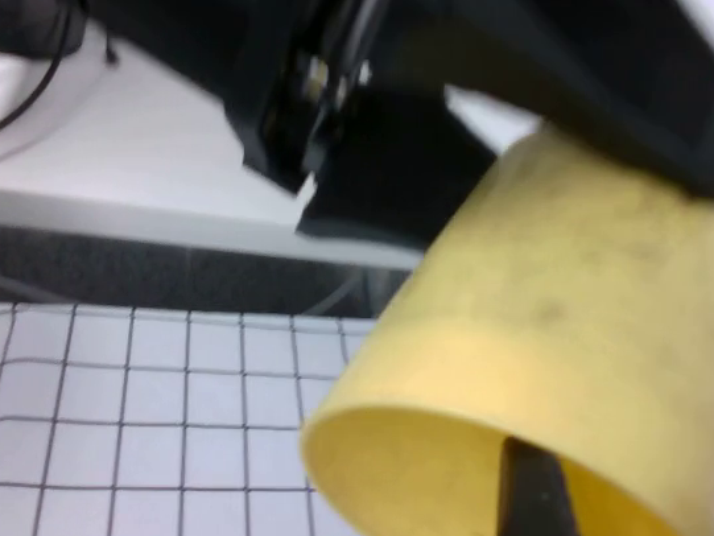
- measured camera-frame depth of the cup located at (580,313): 4.6 inches
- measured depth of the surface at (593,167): 5.7 inches
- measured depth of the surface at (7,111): 22.1 inches
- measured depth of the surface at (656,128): 5.4 inches
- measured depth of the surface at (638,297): 4.8 inches
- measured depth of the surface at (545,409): 4.1 inches
